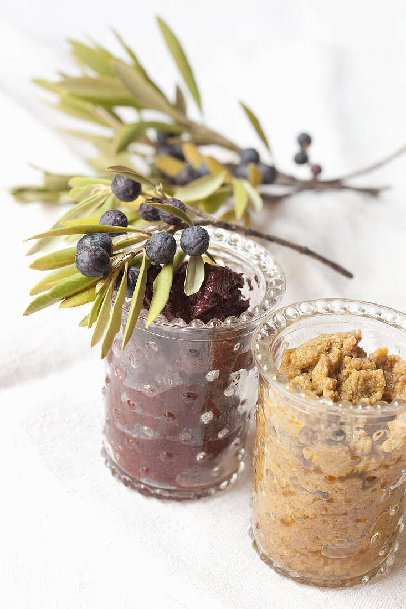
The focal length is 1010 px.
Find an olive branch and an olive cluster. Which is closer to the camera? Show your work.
Olive branch: pixel (167, 137), depth ~ 56.7 cm
Olive cluster: pixel (154, 244), depth ~ 36.5 cm
Depths: 36.5 < 56.7
Closer: olive cluster
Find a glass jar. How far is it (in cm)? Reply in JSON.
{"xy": [189, 388], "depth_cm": 37.6}
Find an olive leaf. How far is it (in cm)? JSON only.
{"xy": [83, 230], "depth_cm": 36.1}
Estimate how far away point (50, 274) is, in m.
0.368
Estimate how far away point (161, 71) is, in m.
0.737
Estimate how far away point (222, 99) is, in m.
0.717
